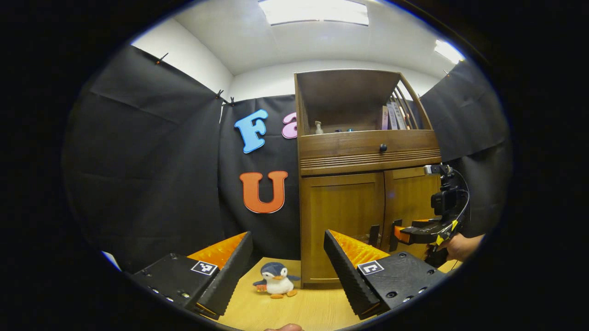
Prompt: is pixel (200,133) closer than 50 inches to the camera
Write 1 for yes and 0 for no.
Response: 1

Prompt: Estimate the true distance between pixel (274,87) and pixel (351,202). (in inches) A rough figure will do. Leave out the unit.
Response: 59

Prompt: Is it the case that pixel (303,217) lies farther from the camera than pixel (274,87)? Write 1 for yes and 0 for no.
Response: 0

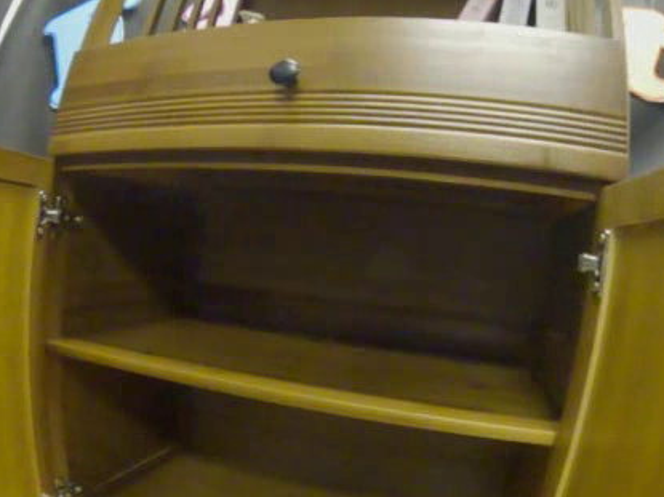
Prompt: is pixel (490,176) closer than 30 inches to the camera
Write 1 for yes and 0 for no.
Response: 1

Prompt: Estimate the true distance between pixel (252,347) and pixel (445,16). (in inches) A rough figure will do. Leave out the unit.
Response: 27

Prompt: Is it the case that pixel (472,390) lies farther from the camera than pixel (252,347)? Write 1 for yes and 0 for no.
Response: 0

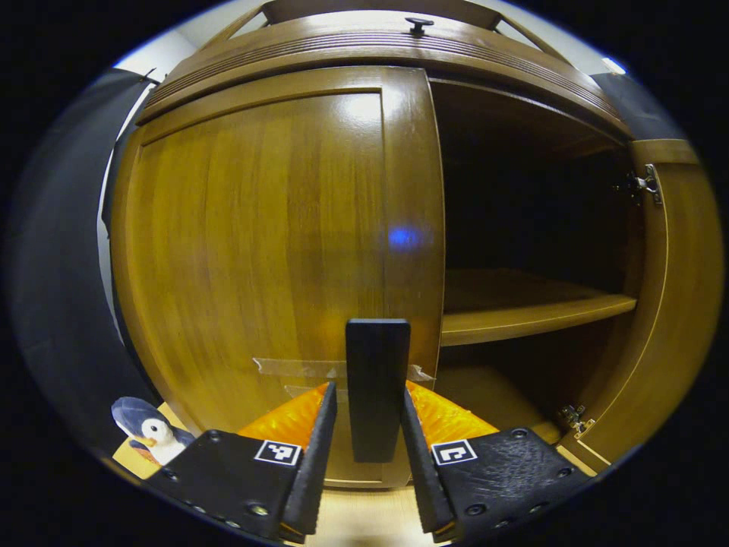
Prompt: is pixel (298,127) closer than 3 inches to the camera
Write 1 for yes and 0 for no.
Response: 0

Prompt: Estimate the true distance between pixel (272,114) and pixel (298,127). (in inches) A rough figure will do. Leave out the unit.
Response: 1

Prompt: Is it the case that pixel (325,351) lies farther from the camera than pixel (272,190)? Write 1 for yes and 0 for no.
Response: 1

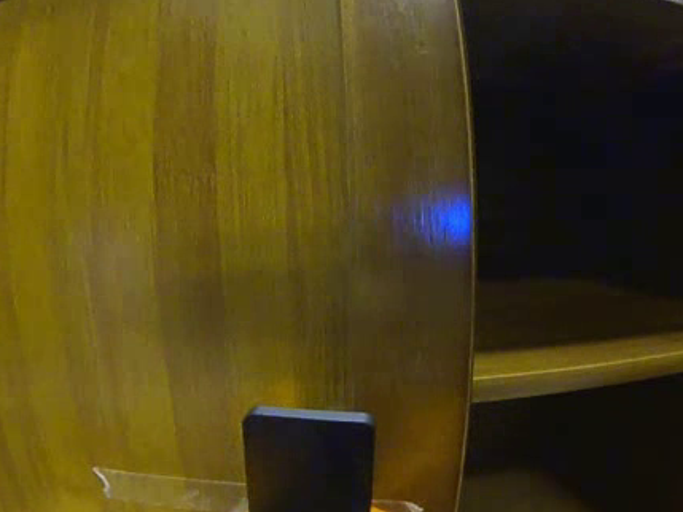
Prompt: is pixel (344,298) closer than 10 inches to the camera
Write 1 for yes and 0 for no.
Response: 1

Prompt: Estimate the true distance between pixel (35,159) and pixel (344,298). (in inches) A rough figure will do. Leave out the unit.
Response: 5

